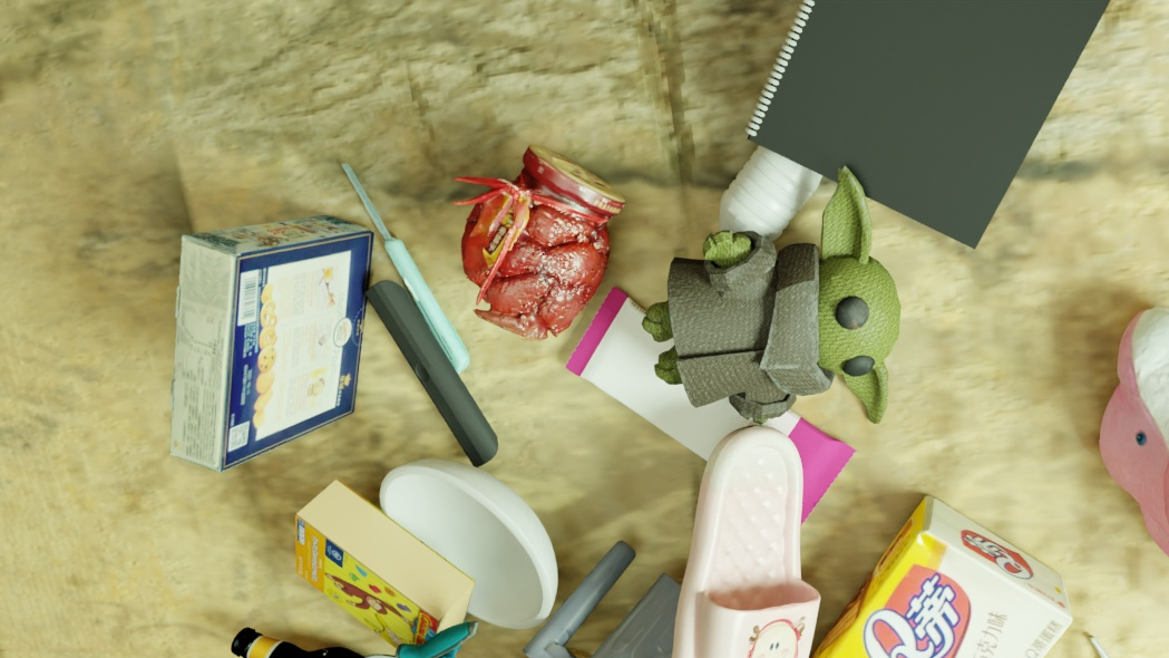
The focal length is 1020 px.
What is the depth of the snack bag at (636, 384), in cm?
69.3
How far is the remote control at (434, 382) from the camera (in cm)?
72.9
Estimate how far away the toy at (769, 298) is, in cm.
62.2
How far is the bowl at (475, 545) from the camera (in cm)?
72.9
